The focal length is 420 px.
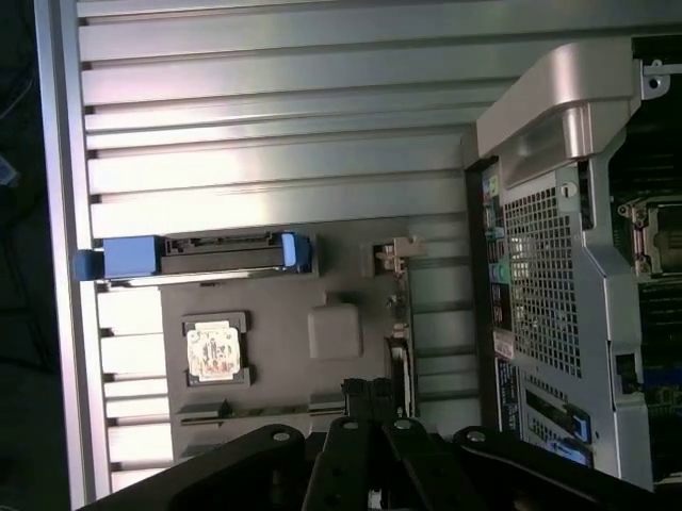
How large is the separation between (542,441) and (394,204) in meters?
0.226

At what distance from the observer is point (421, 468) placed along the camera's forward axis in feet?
0.276

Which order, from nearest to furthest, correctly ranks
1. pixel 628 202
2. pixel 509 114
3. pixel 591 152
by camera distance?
pixel 591 152 → pixel 509 114 → pixel 628 202

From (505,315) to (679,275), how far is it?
16.6cm

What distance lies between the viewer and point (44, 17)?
1.217 feet

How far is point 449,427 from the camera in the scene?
37.5 cm

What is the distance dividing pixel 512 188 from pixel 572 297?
0.099 meters

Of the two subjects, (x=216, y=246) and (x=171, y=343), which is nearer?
(x=216, y=246)

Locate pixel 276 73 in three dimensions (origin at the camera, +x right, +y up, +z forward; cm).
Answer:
(-5.7, 16.7, 37.4)

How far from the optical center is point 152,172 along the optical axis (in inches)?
14.66

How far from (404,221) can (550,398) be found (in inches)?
7.12

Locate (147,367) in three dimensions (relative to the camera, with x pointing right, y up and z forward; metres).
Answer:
(-0.170, -0.095, 0.370)

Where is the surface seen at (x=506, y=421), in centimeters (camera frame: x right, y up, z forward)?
(14.3, -13.8, 35.8)

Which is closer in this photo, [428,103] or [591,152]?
[591,152]

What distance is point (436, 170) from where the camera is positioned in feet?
1.237

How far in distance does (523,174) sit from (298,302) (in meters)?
0.203

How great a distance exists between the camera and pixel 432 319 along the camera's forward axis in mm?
376

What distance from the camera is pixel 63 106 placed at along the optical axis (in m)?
0.374

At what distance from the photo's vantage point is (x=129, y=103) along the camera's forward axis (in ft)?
1.225

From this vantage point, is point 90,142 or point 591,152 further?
point 90,142

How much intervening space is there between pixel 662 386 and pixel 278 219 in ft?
1.195

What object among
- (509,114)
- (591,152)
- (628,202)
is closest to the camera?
(591,152)

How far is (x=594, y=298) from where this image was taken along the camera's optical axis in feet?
0.707
